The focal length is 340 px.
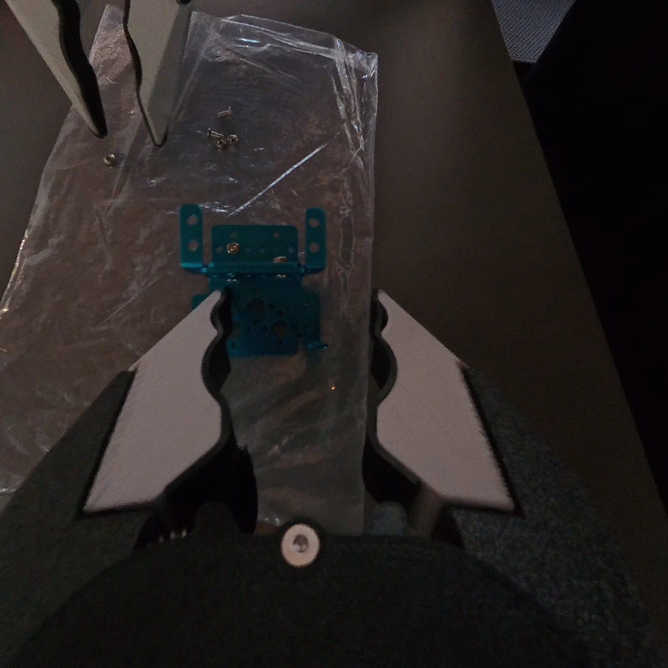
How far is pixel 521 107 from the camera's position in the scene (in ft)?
0.703

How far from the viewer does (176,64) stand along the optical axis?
0.144 meters

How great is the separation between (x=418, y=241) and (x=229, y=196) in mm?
103

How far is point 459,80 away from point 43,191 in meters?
0.248

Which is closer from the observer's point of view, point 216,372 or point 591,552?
point 591,552

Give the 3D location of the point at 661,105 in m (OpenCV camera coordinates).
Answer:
(0.146, -0.104, 0.165)

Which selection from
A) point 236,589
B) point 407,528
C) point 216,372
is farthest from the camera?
point 216,372

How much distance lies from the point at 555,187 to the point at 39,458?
11.76 inches

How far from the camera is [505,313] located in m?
0.180

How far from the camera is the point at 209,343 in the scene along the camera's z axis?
9.7 cm

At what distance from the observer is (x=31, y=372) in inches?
5.58

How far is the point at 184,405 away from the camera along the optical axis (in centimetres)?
7.8

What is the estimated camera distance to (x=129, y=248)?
0.161m

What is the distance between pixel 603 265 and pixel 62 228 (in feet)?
0.914

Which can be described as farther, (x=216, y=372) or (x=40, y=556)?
(x=216, y=372)

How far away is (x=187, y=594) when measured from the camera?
0.150ft

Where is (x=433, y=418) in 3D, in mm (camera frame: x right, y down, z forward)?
(22, 19, 80)

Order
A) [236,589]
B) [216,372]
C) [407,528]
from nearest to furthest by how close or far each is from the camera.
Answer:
1. [236,589]
2. [407,528]
3. [216,372]

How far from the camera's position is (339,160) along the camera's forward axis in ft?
0.622

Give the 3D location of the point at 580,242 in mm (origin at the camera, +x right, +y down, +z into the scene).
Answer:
(134, -51, 200)

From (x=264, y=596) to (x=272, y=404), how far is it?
109 mm

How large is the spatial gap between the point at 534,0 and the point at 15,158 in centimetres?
48.9
